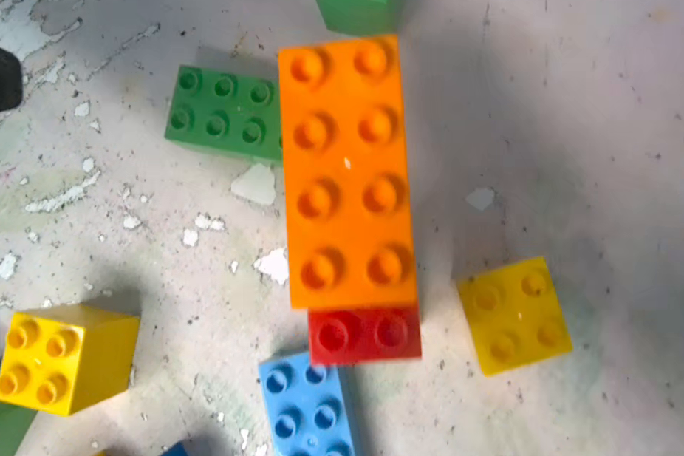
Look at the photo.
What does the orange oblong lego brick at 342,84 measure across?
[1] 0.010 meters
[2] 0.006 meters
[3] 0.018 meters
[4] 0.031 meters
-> 4
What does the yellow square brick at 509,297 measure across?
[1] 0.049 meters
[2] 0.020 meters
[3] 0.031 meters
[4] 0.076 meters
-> 3
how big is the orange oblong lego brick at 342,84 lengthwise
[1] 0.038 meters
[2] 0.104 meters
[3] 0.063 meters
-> 3
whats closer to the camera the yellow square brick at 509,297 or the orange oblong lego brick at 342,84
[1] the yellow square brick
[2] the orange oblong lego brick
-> 2
